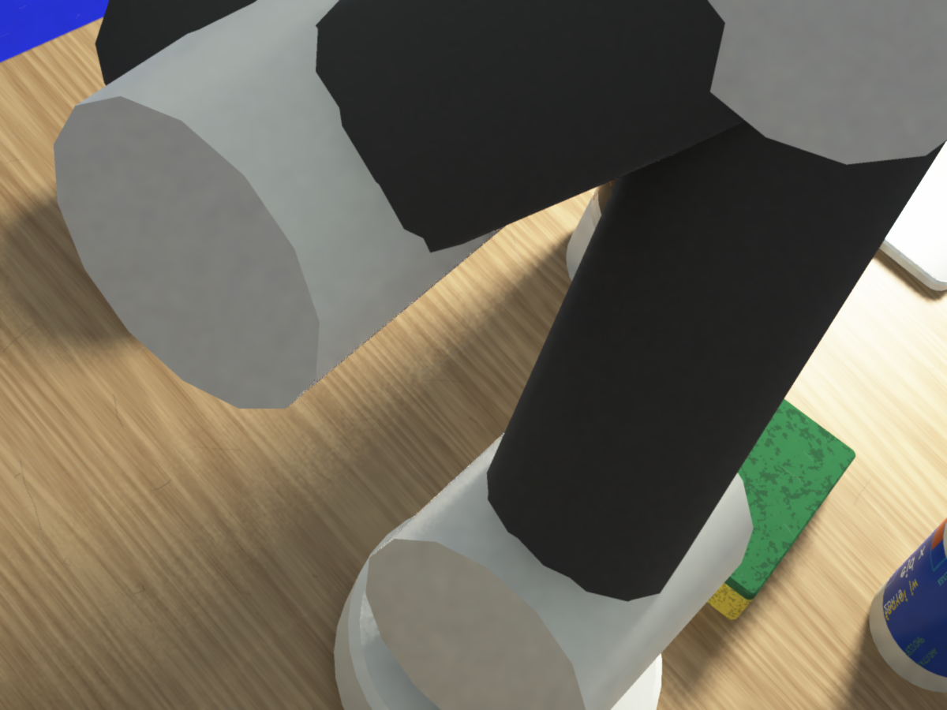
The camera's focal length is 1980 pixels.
**At what distance from the camera does pixel 775,518 appear? Use inches.**
About 35.8 inches.

**Pixel 802,437 — depth? Use inches.**
About 37.0 inches.

**Pixel 293,608 vs pixel 792,200, which is nearer the lens?**
Pixel 792,200.

